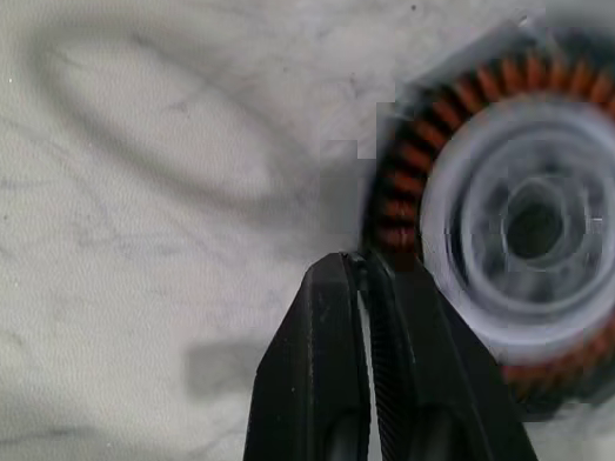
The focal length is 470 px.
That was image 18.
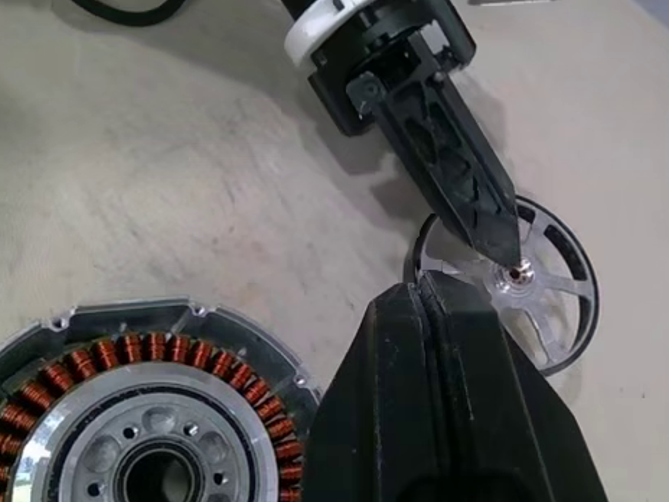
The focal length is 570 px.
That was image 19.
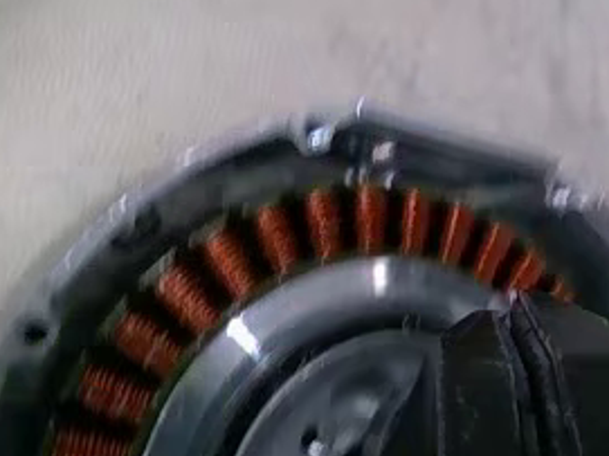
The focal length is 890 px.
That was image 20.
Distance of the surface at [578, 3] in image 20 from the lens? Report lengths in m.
Around 0.149 m
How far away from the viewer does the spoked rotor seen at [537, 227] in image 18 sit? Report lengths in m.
Around 0.108 m
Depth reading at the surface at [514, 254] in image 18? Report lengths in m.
Around 0.107 m
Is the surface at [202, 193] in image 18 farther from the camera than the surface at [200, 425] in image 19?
No
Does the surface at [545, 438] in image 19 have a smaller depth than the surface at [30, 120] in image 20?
Yes
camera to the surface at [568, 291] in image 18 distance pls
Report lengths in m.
Around 0.109 m
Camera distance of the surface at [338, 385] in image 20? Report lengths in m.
Around 0.106 m
